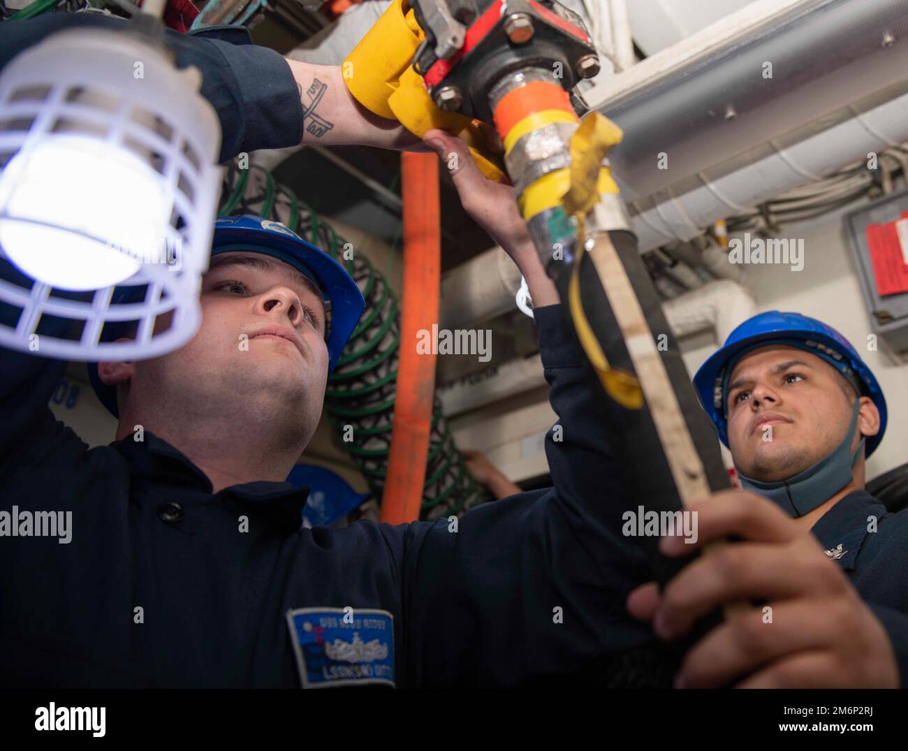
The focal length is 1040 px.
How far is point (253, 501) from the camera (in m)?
0.98
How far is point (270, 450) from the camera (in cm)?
108.2
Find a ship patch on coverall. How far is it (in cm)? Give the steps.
Position in the image: (342, 645)
Edge pixels: (290, 638), (393, 653)
Size in the image = sqrt((393 - 290)**2 + (653 - 638)**2) = 104 px
True size ~ 9.5 cm
Depth = focal length * true size / size in the image = 1040 * 9.5 / 104 = 95.0 cm
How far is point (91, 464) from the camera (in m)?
0.98
